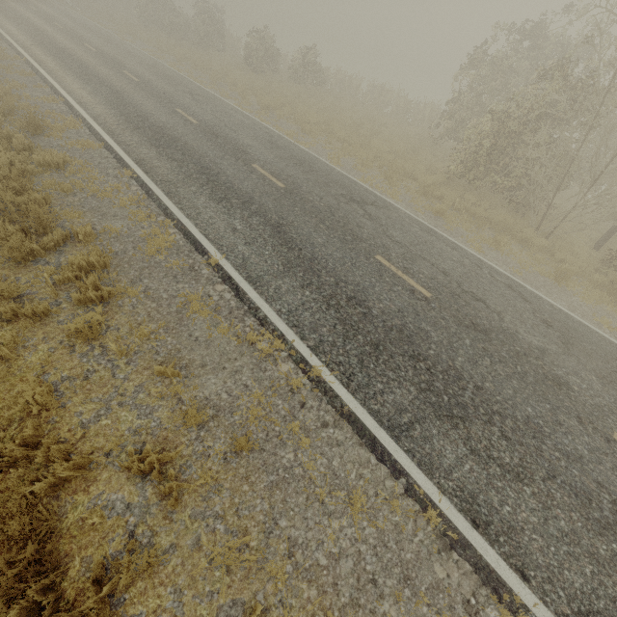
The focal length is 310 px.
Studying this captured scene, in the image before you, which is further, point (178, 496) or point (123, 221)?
point (123, 221)

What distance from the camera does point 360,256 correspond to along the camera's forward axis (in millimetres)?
8016

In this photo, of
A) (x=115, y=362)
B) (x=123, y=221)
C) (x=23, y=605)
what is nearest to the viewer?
(x=23, y=605)

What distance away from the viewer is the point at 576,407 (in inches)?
230

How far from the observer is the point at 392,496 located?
428 cm

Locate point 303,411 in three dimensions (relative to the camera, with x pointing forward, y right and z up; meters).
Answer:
(4.81, -0.08, -1.60)

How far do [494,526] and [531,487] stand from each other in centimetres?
98

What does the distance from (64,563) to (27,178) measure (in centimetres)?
804

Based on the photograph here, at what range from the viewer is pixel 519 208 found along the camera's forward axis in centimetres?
1307

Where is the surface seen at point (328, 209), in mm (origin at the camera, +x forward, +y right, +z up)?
(9562, 613, 3063)

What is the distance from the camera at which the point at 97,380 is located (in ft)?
15.1

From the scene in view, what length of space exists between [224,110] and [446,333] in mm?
14877

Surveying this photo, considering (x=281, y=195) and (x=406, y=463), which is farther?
(x=281, y=195)

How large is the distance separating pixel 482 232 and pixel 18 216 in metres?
13.7

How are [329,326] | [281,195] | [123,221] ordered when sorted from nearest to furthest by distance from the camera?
1. [329,326]
2. [123,221]
3. [281,195]

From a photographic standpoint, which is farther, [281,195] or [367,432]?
[281,195]

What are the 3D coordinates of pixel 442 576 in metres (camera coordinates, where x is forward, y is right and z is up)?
(3.78, 1.63, -3.28)

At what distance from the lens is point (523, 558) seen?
3939 millimetres

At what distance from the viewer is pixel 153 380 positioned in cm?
479

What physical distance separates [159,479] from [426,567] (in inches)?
136
